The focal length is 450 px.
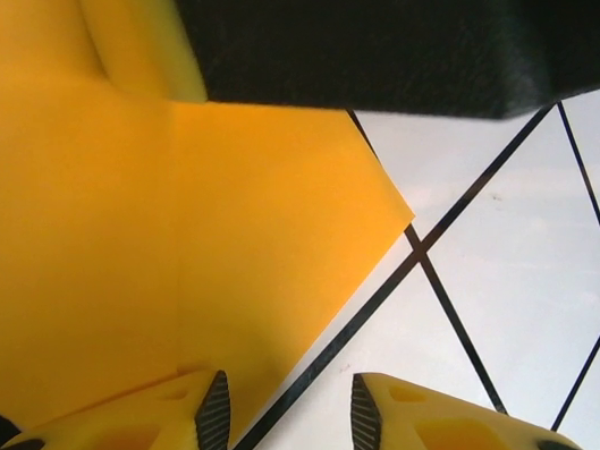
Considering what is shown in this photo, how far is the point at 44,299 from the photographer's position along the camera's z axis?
0.252 feet

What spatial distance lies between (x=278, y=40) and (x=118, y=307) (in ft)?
0.199

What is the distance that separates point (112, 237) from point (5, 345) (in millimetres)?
25

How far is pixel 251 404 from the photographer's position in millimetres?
100

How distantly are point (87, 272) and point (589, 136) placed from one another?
203 mm

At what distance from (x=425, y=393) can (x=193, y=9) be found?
0.231 ft

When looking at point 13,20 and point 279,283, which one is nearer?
point 13,20

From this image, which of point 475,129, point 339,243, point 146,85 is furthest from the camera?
point 475,129

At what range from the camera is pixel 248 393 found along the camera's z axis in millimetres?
99

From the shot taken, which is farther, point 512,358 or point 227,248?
point 512,358

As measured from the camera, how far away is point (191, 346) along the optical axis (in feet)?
0.302

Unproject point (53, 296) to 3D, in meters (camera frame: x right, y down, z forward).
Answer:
(-0.044, 0.013, 0.078)

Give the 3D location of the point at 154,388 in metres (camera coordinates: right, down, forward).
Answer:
(-0.026, 0.030, 0.080)

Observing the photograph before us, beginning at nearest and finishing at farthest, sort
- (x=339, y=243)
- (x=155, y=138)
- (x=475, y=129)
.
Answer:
(x=155, y=138) < (x=339, y=243) < (x=475, y=129)

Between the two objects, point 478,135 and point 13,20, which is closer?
point 13,20

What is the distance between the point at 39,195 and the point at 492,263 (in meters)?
0.135

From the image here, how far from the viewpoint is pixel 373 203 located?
12.2 centimetres

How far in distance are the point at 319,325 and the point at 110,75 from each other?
2.83 inches

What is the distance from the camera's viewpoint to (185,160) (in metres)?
0.092

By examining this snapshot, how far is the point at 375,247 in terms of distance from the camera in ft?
0.401

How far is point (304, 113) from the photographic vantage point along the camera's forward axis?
0.359ft

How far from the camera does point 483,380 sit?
0.148 m

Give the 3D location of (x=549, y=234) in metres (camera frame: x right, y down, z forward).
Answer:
(0.095, 0.003, 0.174)
